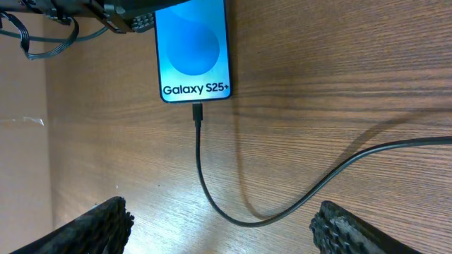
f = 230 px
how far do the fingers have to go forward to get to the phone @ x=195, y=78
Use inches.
6.5 in

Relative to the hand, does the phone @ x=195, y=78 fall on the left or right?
left

